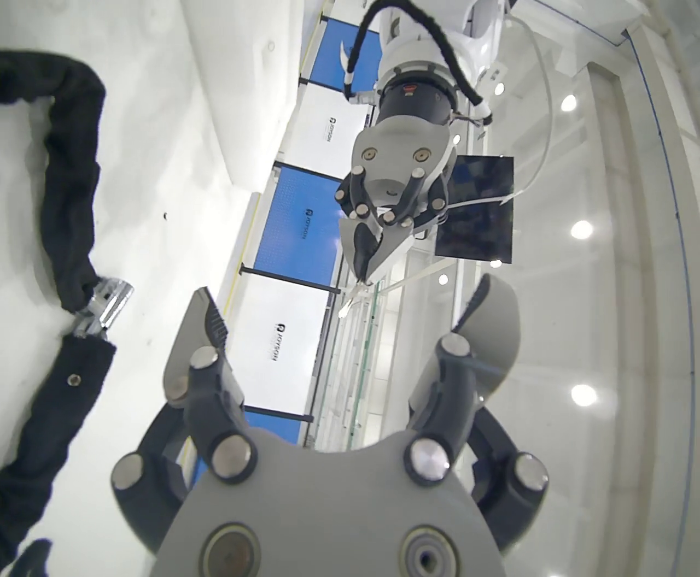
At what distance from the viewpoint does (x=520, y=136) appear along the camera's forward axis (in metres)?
3.739

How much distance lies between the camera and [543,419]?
334.2cm

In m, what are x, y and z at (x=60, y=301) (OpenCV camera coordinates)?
(-0.157, 0.011, 0.146)

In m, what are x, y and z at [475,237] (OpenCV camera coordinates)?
(1.879, -0.592, 3.423)

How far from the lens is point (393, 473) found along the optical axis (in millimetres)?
55

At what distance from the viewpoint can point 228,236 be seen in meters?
0.449

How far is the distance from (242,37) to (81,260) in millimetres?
215

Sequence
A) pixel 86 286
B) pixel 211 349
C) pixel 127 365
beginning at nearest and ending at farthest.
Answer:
pixel 211 349 < pixel 86 286 < pixel 127 365

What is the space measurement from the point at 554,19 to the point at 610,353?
13.948 feet

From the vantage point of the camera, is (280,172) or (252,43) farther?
(280,172)

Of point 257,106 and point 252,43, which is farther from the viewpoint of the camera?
point 257,106

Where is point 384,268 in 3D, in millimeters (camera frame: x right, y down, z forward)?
(35, -10, 188)

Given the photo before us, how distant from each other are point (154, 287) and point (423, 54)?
313mm

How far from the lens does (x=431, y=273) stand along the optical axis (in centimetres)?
506.5

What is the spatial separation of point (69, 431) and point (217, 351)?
160 millimetres

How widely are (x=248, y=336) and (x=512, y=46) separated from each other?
5.948m

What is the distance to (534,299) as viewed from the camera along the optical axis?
3794mm

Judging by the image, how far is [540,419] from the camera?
3.379m

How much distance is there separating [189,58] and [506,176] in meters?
4.136

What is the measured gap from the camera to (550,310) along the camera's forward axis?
357.8cm

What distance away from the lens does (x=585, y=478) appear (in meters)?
2.810

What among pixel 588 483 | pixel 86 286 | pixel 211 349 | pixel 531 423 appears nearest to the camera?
pixel 211 349

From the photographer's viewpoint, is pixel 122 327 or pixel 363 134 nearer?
pixel 363 134
